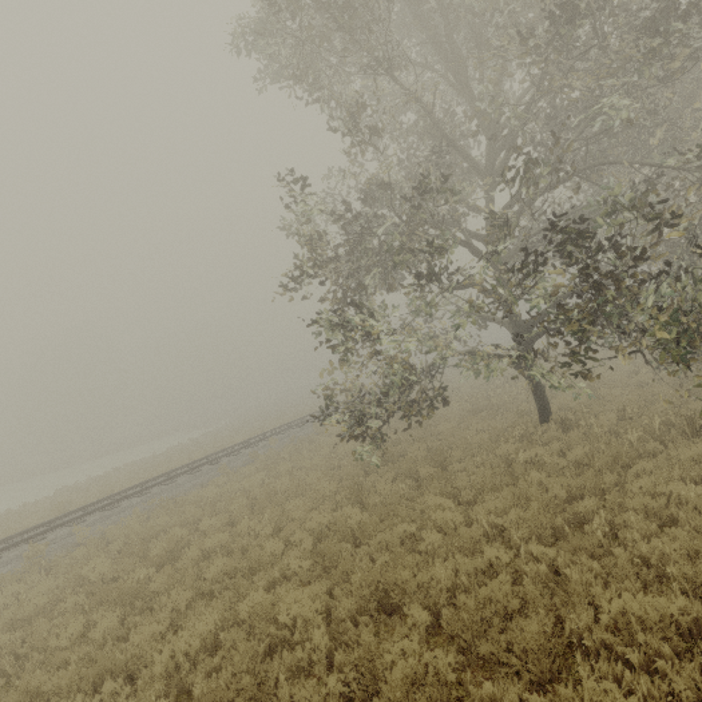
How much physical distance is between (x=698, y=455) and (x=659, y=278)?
183 inches

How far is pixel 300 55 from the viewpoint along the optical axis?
33.7 feet

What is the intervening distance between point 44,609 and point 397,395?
9441 mm

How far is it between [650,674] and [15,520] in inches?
990

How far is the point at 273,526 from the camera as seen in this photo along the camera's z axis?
33.7ft

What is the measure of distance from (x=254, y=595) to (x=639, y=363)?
1917cm

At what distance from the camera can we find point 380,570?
22.9ft

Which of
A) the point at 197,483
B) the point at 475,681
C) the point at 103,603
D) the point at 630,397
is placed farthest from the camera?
the point at 197,483

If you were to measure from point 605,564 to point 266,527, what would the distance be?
7.20 metres

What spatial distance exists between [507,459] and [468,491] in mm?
2034

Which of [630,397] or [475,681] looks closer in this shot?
[475,681]

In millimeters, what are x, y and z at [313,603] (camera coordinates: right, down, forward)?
(-580, 3974, 6530)

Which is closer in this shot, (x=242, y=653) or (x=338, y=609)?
(x=242, y=653)

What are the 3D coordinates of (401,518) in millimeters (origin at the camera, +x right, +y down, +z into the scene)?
(1077, 3543, 8832)

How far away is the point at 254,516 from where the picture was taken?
1170 cm

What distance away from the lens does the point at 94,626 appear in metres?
7.98

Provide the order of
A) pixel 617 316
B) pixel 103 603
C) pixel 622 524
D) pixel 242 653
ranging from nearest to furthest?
pixel 242 653 → pixel 622 524 → pixel 617 316 → pixel 103 603

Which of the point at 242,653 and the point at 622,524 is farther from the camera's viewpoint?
the point at 622,524

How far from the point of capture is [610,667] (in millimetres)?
3937

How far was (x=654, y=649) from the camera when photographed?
4.12 meters

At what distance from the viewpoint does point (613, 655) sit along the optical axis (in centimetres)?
431

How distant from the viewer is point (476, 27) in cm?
1207
